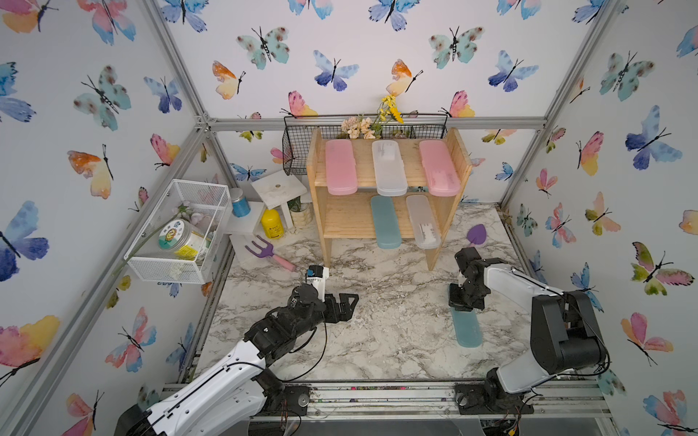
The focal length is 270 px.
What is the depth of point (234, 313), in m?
0.92
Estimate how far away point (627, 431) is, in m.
0.69
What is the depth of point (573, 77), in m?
0.83
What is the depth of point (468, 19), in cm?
75.3
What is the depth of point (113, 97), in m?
0.65
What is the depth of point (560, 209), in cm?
92.2
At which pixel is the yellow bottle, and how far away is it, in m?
(272, 225), 1.035 m
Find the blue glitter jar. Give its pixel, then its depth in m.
(241, 206), 0.962 m
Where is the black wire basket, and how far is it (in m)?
(297, 131), 0.958 m
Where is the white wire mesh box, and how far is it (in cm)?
(179, 242), 63.4 cm
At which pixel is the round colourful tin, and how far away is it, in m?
(176, 234), 0.644 m
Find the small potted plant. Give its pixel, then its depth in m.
(301, 213), 1.084 m
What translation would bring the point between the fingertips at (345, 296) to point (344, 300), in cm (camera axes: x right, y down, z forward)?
0.4, -1.4, -9.8
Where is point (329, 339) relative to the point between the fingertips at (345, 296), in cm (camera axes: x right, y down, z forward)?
-5.3, 15.5, 8.7
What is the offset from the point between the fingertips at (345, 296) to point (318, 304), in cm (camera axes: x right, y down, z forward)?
-4.8, -2.7, -18.3
